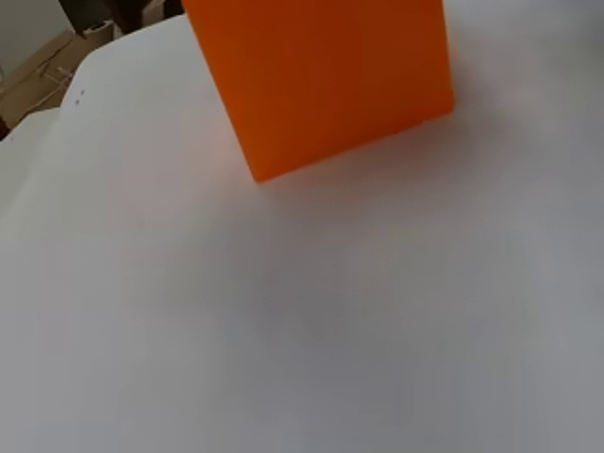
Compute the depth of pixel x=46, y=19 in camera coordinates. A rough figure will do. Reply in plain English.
The camera's distance to pixel x=46, y=19 comes out to 12 ft.

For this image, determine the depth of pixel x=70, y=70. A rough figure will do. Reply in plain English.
Judging by eye, pixel x=70, y=70 is 11 ft from the camera.

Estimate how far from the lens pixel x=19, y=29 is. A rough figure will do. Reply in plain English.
Pixel x=19, y=29 lies at roughly 12 ft from the camera.

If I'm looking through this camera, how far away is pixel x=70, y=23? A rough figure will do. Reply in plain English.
Seen from the camera, pixel x=70, y=23 lies at a depth of 12 ft.

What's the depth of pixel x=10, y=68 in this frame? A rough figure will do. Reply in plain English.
Relative to the camera, pixel x=10, y=68 sits at a depth of 12 ft.

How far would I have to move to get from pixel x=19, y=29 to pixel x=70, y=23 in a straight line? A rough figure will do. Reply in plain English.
The real-world distance between pixel x=19, y=29 and pixel x=70, y=23 is approximately 1 ft.

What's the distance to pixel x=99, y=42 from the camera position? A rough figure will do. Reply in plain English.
From the viewpoint of this photo, pixel x=99, y=42 is 5 ft away.

